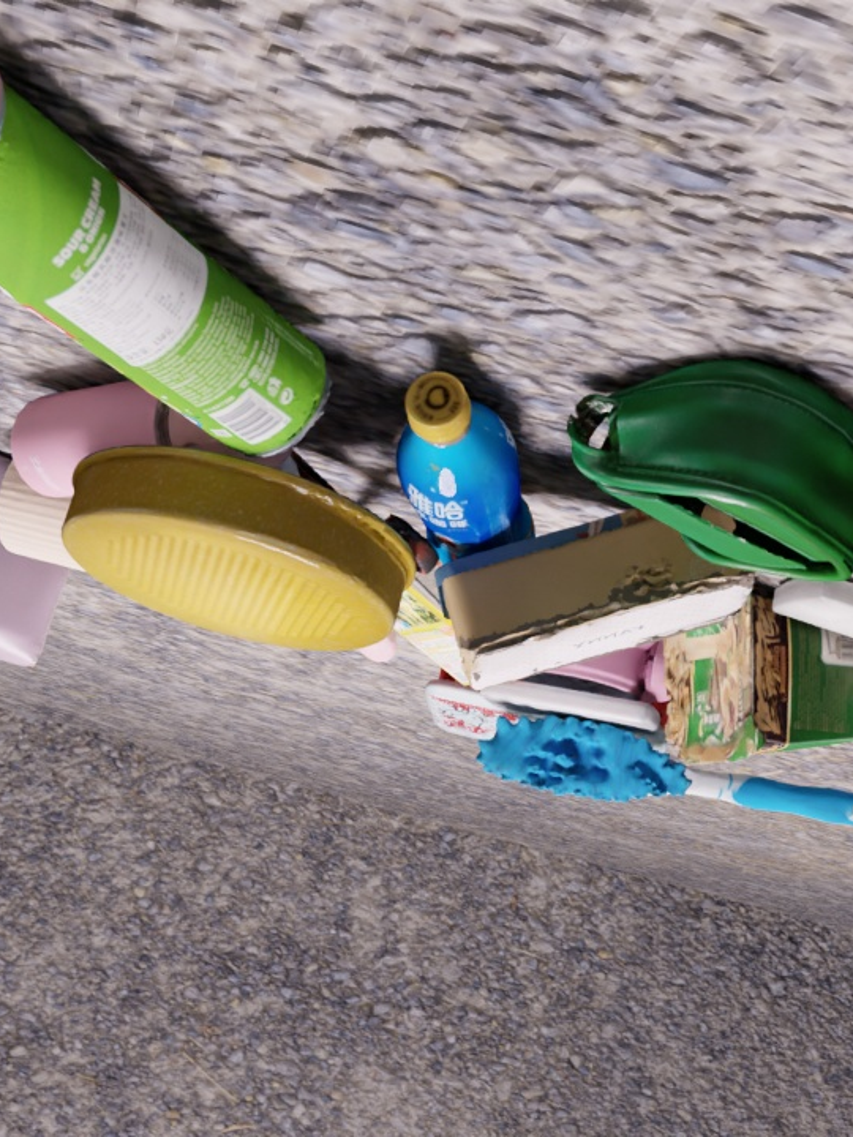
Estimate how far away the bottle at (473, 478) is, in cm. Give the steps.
Edges: (433, 370), (484, 550)
True size across the line of sight ~ 10.2 cm
Apparent size = sqrt((484 - 433)**2 + (550 - 370)**2) = 187 px
Focal length ~ 1450 px
Depth = focal length * true size / apparent size = 1450 * 10.2 / 187 = 79.1 cm
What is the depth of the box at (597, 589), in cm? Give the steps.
Edges: (461, 663), (754, 579)
True size across the line of sight ~ 17.3 cm
Apparent size = sqrt((754 - 461)**2 + (663 - 579)**2) = 305 px
Depth = focal length * true size / apparent size = 1450 * 17.3 / 305 = 82.2 cm
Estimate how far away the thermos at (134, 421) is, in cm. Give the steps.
Edges: (20, 477), (200, 428)
True size across the line of sight ~ 10.9 cm
Apparent size = sqrt((200 - 20)**2 + (477 - 428)**2) = 187 px
Depth = focal length * true size / apparent size = 1450 * 10.9 / 187 = 84.5 cm
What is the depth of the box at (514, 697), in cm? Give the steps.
Edges: (427, 705), (660, 724)
True size across the line of sight ~ 19.6 cm
Apparent size = sqrt((660 - 427)**2 + (724 - 705)**2) = 234 px
Depth = focal length * true size / apparent size = 1450 * 19.6 / 234 = 121.5 cm
